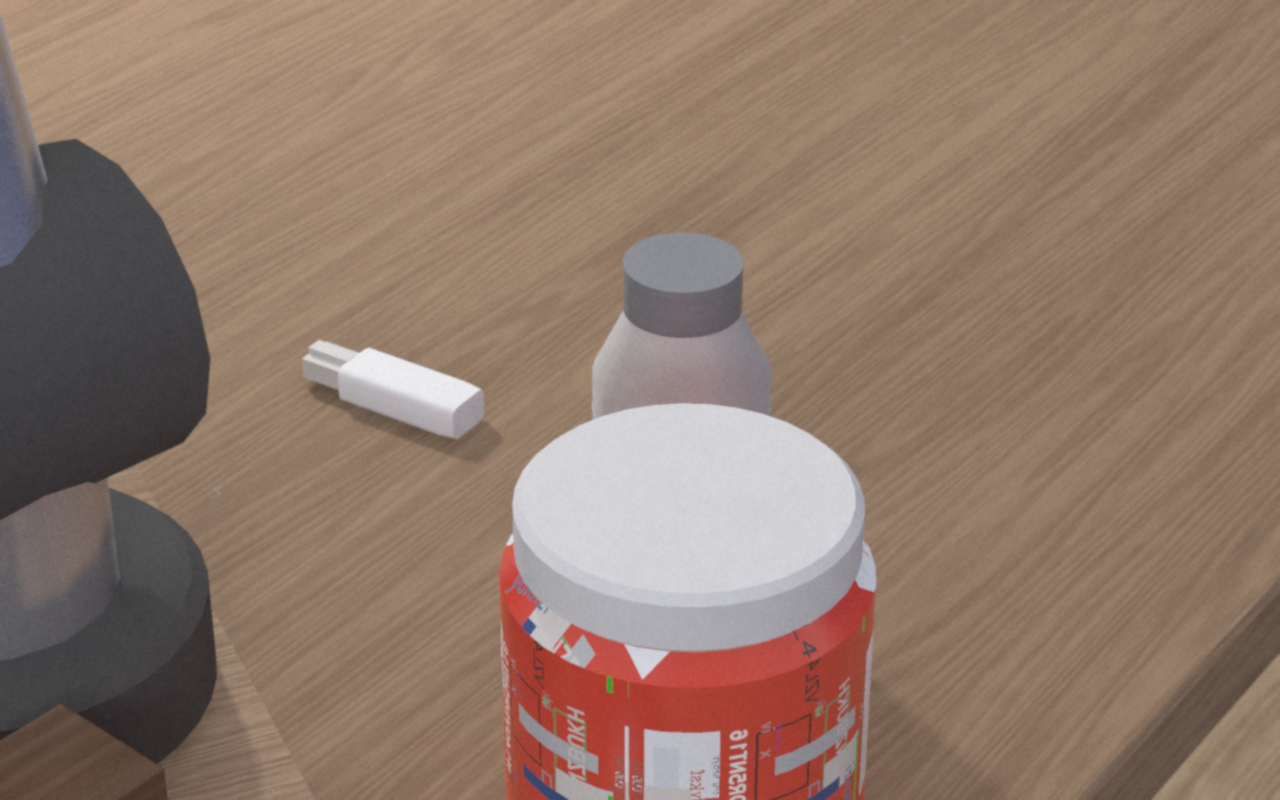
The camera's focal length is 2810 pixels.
pixel 954,332 vs the jar at 686,613 depth delta (cm):
30.4
Euclidean distance pixel 867,757 to pixel 954,332 (cm):
20.8
extra camera distance the plug at 396,388 compared to pixel 695,298 (cm):
13.4
proximity winner pixel 867,757 vs pixel 140,3:
pixel 867,757
